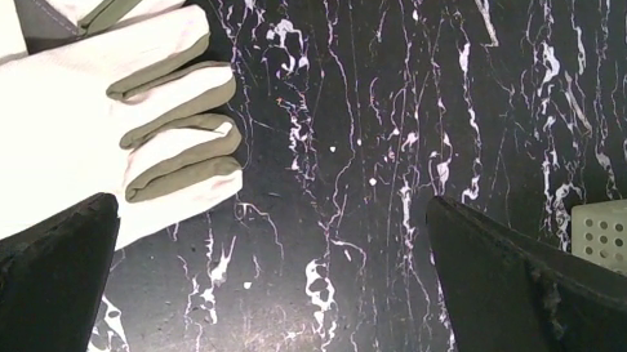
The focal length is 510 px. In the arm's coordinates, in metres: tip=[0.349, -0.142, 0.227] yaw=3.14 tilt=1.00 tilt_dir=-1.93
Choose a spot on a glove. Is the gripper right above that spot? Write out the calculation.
Glove: at (30, 137)
Where the gripper would land: (127, 180)
Offset right in the picture ≈ -0.058 m
Offset up in the picture ≈ 0.027 m
Picture right, in the arm's axes = (cos(yaw), sin(yaw)) = (cos(3.14), sin(3.14)) = (-1.000, 0.002)
Picture up, in the arm's axes = (-sin(yaw), cos(yaw)) = (-0.002, -1.000)
Move = offset right · picture right + offset up · picture up = -0.058 · (-1.000, 0.002) + 0.027 · (-0.002, -1.000) = (0.058, -0.027) m
New position = tip + move = (0.349, -0.142) + (0.058, -0.027) = (0.407, -0.169) m
Length of the move = √(0.058² + (-0.027)²) = 0.064 m
Lined up (within 0.02 m)? 0.064 ≥ 0.02, so no
